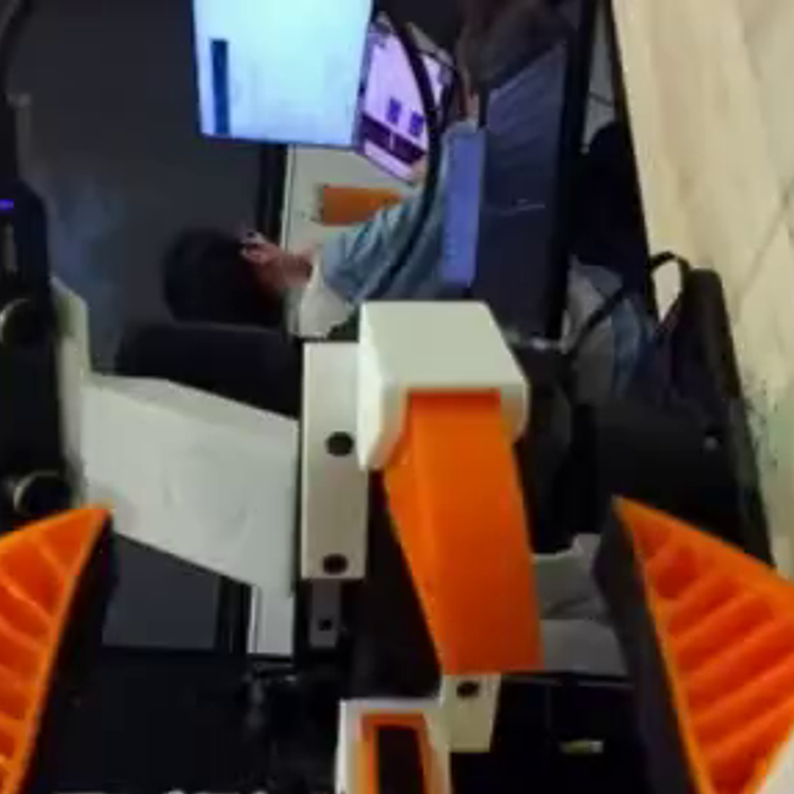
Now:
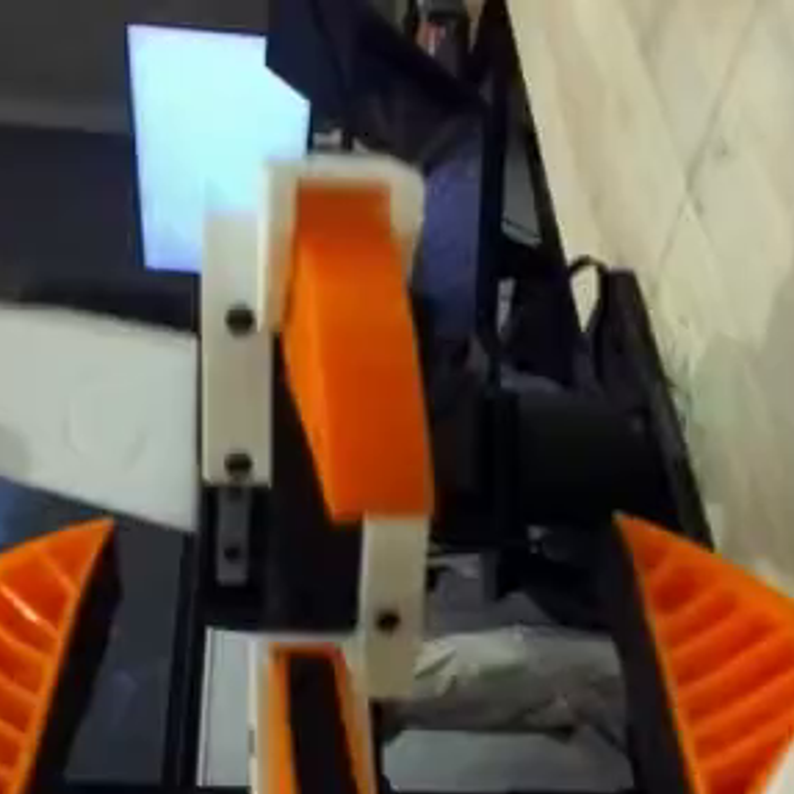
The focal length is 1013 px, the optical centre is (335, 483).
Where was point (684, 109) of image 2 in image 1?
[786, 119]
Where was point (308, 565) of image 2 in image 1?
[399, 644]
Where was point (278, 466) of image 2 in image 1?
[371, 563]
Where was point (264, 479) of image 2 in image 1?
[358, 574]
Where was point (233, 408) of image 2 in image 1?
[336, 511]
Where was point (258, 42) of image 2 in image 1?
out of view
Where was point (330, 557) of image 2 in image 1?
[420, 638]
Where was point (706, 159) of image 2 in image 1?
out of view
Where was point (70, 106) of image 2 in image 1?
out of view
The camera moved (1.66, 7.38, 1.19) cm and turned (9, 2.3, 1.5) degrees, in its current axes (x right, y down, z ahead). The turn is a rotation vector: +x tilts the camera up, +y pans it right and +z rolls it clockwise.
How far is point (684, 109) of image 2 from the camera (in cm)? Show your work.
Match in image 1: (786, 119)
Lens distortion: small
Corrected for the turn = (786, 119) rotated by (-9, -2.3, -1.5) degrees = (713, 284)
Parallax in y = 284 - 109 = 175 px
Pixels from centre = 284 - 483 = -199 px
Depth = (focal length * move down - pixels from centre * move ahead) / parallax = (1013 * 7.38 - (-199) * 1.19) / 175 = (7475.94 - (-236.81)) / 175 = 7712.75 / 175 = 44.1 cm
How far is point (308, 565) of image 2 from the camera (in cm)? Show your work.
Match in image 1: (399, 644)
Lens distortion: small
Corrected for the turn = (399, 644) rotated by (-9, -2.3, -1.5) degrees = (366, 811)
Parallax in y = 811 - 565 = 246 px
Pixels from centre = 811 - 483 = 328 px
Depth = (focal length * move down - pixels from centre * move ahead) / parallax = (1013 * 7.38 - 328 * 1.19) / 246 = (7475.94 - 390.32) / 246 = 7085.62 / 246 = 28.8 cm
